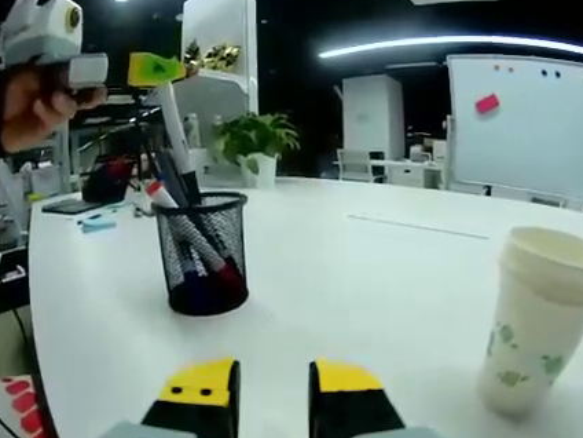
* **camera-to-point at (128, 22) distance:** 105.0 in
* **distance from camera to the point at (61, 83):** 6.1 in
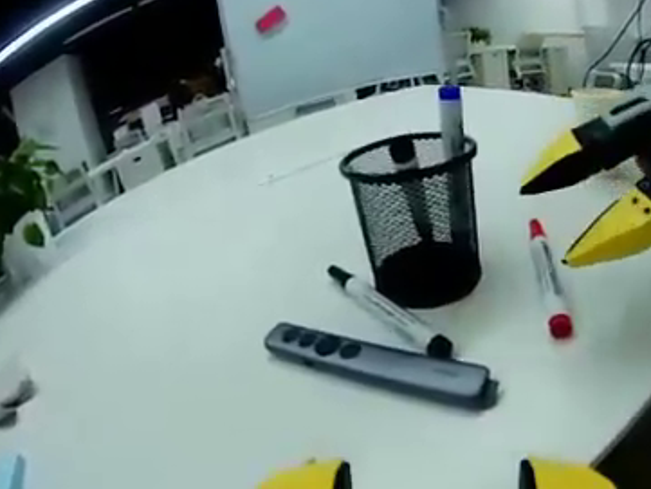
* **camera-to-point at (617, 340) distance:** 6.5 in
* **distance from camera to the point at (549, 392):** 6.2 in
